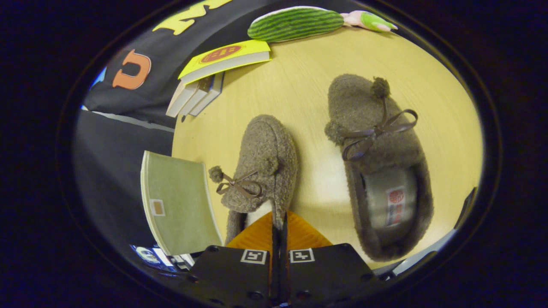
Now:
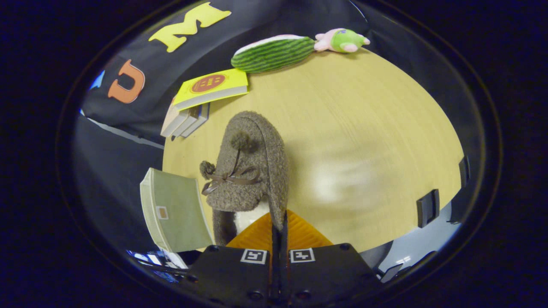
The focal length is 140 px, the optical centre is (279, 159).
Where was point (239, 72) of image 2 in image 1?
[259, 42]
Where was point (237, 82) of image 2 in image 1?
[257, 48]
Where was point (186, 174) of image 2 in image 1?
[193, 158]
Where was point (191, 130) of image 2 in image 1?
[201, 107]
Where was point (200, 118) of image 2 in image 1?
[211, 92]
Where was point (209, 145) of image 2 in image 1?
[220, 122]
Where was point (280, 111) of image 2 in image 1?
[316, 77]
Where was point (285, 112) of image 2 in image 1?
[323, 78]
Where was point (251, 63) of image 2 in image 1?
[273, 30]
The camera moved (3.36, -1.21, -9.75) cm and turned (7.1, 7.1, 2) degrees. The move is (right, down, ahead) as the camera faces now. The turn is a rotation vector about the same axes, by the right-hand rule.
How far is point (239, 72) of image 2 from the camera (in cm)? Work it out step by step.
Same point in image 1: (259, 42)
Lens distortion: too large to triangulate
Depth by eye ≈ 43.3 cm
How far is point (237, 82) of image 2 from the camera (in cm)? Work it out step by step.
Same point in image 1: (257, 48)
Lens distortion: too large to triangulate
Depth by eye ≈ 40.1 cm
